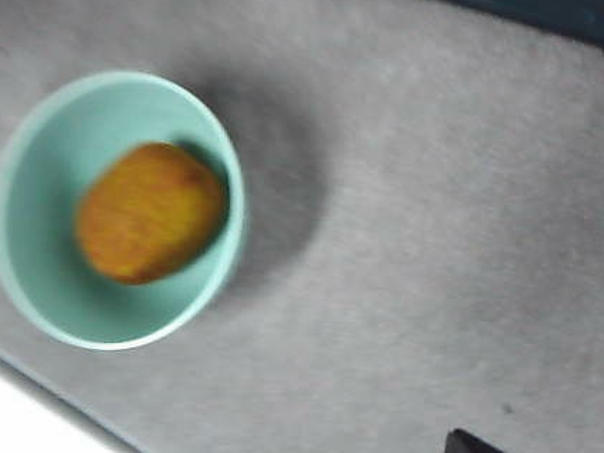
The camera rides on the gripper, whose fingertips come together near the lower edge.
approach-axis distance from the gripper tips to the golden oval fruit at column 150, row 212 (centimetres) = 17.1
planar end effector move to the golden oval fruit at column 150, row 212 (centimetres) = 2.5 to the left, 0.5 up
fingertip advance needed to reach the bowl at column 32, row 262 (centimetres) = 18.6
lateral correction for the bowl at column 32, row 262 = left
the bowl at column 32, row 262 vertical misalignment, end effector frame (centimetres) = 2.3 down
